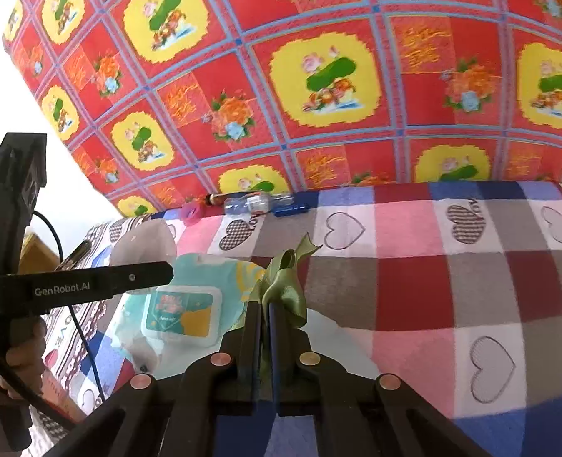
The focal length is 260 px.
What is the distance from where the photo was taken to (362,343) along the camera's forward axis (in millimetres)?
197

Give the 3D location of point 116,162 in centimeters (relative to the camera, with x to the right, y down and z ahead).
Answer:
(-30.3, -12.8, 39.6)

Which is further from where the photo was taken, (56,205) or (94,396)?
(56,205)

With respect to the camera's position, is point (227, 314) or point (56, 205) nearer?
point (227, 314)

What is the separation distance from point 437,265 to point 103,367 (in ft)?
1.437

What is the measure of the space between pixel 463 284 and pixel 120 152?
52.5 centimetres

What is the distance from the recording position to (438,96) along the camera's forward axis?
21.7 cm

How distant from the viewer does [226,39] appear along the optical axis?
222 millimetres

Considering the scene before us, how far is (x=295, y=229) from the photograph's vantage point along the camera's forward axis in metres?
0.321

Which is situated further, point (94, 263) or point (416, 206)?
point (94, 263)

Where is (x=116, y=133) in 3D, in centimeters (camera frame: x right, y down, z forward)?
(-27.0, -16.4, 34.3)

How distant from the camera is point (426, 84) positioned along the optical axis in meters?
0.212

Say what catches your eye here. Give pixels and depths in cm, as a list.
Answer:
- checked cloth (475, 296): 17.9 cm

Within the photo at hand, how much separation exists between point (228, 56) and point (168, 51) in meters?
0.080

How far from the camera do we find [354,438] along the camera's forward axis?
4.4 centimetres

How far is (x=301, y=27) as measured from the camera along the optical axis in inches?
7.91

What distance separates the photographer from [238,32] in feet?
0.704

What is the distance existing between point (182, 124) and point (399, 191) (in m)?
0.304
